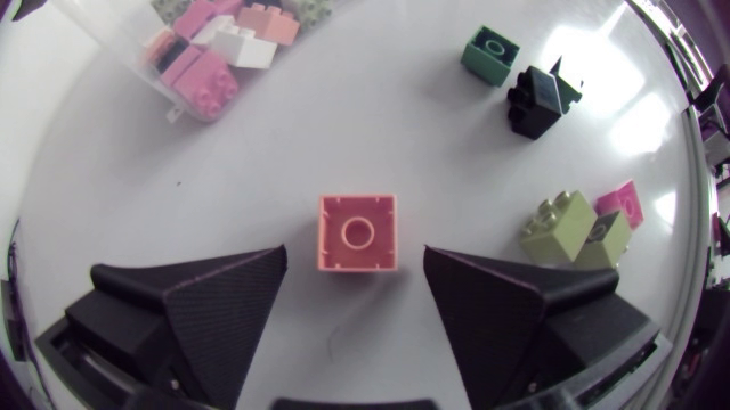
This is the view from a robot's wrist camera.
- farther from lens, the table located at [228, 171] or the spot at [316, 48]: The spot at [316, 48]
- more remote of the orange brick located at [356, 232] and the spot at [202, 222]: The spot at [202, 222]
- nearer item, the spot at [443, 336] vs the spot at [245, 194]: The spot at [443, 336]
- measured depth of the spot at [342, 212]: 10.7 centimetres
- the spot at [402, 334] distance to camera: 10.7 centimetres
